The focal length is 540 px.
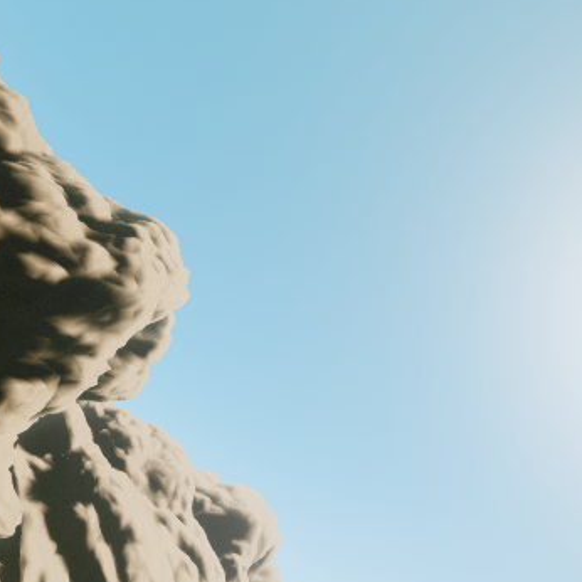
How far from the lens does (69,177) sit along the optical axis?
30383 mm

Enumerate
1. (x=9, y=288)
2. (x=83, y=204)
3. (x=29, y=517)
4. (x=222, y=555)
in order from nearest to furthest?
(x=9, y=288) → (x=83, y=204) → (x=29, y=517) → (x=222, y=555)

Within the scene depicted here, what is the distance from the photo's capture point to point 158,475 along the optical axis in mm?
54013

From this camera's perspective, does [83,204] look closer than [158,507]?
Yes

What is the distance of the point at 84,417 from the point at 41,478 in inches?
376

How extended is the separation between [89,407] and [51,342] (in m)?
33.5

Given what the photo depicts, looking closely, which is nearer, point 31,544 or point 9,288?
point 9,288

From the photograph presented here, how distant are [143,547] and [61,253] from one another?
26933mm

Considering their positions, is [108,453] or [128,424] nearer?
[108,453]

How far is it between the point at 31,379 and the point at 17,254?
5.60 metres

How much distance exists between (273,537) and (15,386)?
6405 centimetres

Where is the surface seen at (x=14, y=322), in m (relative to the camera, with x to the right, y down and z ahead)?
(-12.38, 1.34, 22.66)

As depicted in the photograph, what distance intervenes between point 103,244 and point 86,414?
32478 millimetres

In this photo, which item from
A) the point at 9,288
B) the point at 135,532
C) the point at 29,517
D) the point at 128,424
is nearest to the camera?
the point at 9,288

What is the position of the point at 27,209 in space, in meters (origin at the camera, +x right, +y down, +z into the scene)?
(-12.29, -3.78, 23.20)

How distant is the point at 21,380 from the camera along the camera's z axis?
22699 millimetres

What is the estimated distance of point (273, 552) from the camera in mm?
82003

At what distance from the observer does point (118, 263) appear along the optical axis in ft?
89.2

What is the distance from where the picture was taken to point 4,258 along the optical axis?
2178 cm

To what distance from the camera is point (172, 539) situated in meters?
47.8

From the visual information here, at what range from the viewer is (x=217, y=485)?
75942 millimetres

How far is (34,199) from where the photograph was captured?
78.4ft

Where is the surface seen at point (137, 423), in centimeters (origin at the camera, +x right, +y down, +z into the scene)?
(-1699, 1386, 5778)
